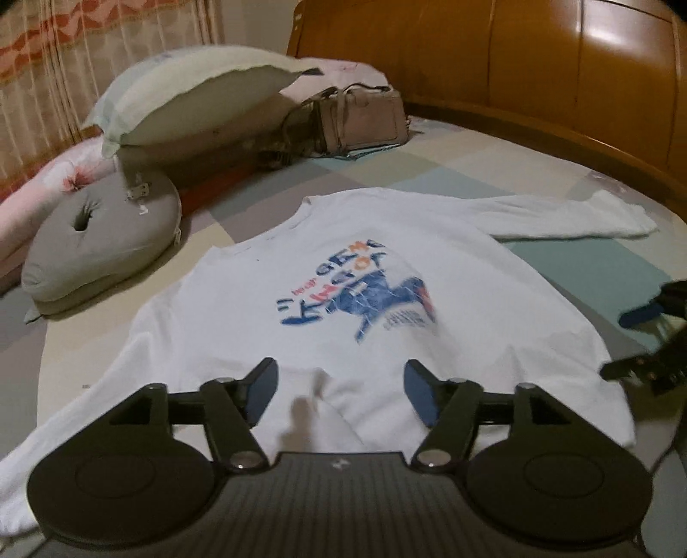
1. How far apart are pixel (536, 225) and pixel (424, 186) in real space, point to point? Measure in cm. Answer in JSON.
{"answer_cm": 20.3}
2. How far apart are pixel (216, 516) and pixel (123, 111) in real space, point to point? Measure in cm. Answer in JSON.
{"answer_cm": 55.6}
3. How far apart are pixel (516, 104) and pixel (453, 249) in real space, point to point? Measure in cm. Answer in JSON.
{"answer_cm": 61.3}
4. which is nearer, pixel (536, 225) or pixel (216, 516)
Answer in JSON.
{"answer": "pixel (216, 516)"}
